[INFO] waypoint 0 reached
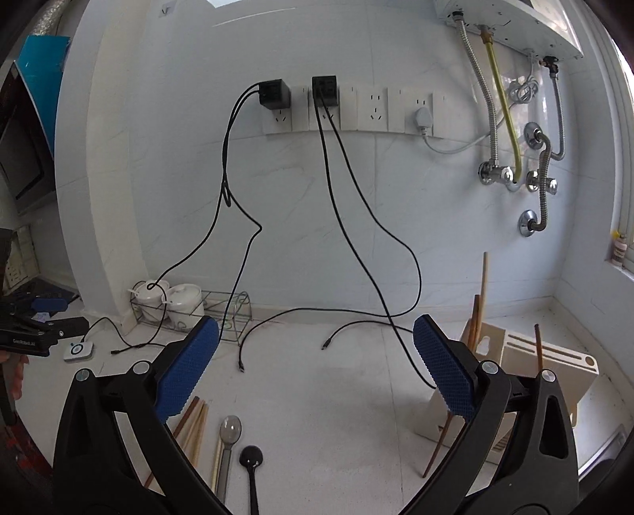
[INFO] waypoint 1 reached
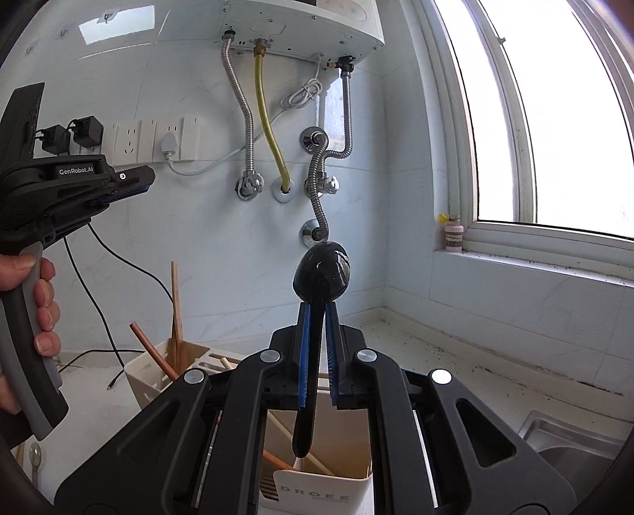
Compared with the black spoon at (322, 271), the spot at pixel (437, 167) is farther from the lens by thirty-five centimetres.
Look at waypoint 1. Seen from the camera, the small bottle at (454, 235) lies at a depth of forty-seven centimetres.
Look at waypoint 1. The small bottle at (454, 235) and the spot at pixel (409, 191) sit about fifteen centimetres from each other.
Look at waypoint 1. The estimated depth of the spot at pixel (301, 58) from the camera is forty-four centimetres.
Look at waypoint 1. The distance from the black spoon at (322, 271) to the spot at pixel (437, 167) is forty-nine centimetres.
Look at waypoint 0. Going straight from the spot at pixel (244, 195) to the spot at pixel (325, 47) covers thirty-four centimetres.
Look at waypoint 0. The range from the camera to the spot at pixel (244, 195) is forty-six centimetres.
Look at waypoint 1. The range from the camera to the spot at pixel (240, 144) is forty-three centimetres.
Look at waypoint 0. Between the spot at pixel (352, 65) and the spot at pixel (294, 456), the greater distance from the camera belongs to the spot at pixel (352, 65).
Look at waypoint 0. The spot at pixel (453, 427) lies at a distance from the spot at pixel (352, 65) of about fifty-nine centimetres.
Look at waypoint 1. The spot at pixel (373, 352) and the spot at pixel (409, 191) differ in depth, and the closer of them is the spot at pixel (373, 352).
